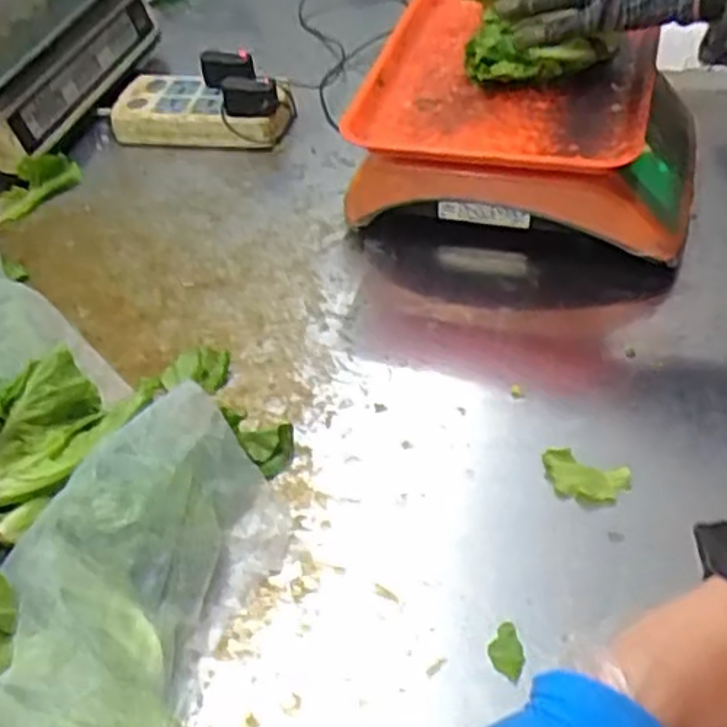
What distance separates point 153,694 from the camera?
0.48 metres

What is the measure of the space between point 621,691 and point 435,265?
550 mm

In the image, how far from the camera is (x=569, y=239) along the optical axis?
2.476 feet

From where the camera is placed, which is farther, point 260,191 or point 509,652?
point 260,191

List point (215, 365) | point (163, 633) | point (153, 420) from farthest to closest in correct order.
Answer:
point (215, 365)
point (153, 420)
point (163, 633)

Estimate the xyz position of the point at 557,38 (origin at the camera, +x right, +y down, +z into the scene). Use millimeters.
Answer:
(147, -246, 669)

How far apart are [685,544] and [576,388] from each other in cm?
15.6

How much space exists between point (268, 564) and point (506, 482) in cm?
17.3

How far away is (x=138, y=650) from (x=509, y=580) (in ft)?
0.76

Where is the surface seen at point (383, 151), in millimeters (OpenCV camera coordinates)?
(16, -168, 697)

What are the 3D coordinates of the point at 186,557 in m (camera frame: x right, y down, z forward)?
(-0.108, 0.119, 0.532)

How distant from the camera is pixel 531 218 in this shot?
75.1cm

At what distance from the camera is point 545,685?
304 millimetres

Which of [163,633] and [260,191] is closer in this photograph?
[163,633]

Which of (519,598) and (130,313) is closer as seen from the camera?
(519,598)

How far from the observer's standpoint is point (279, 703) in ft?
1.64

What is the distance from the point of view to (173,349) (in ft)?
2.35

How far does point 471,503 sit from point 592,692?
12.02 inches

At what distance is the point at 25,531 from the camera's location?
0.52m

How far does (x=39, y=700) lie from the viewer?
44.9 cm

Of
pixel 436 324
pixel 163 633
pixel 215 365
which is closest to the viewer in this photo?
pixel 163 633

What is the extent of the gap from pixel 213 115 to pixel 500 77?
12.54 inches

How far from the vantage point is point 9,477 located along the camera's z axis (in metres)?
0.53
